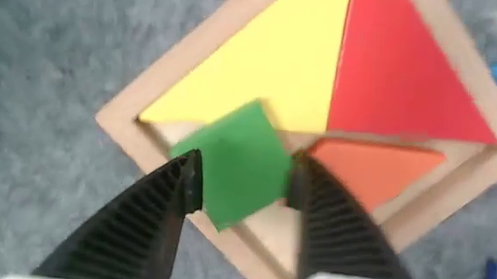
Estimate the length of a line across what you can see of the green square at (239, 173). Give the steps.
Real size ≈ 3.6 cm
Opposite edges: (212, 122), (259, 209)
Size in the image = √((259 − 212)² + (209 − 122)²) = 99 px
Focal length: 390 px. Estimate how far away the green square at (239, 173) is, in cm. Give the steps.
Depth = focal length × real size / size in the image = 390 × 3.6 / 99 = 14.2 cm
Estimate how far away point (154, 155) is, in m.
0.14
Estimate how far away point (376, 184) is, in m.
0.15
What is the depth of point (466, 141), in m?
0.15
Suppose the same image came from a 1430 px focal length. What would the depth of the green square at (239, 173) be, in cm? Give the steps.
Depth = focal length × real size / size in the image = 1430 × 3.6 / 99 = 52.0 cm
